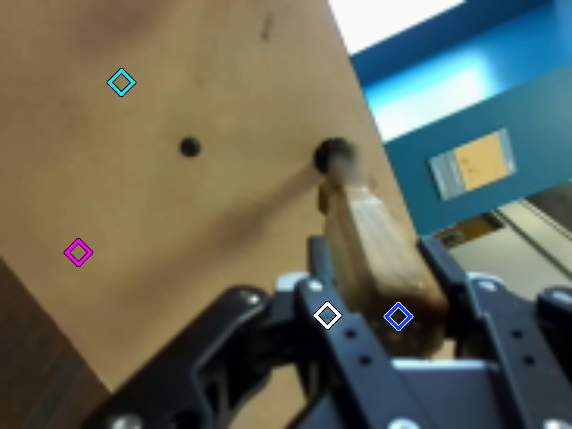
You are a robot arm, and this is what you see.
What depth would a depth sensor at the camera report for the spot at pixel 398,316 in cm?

13.1 cm.

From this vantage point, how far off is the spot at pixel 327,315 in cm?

10.5 cm.

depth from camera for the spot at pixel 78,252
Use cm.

32.8 cm.

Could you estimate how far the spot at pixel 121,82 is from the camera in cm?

28.7 cm.

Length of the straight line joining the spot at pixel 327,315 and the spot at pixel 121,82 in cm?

24.3 cm.

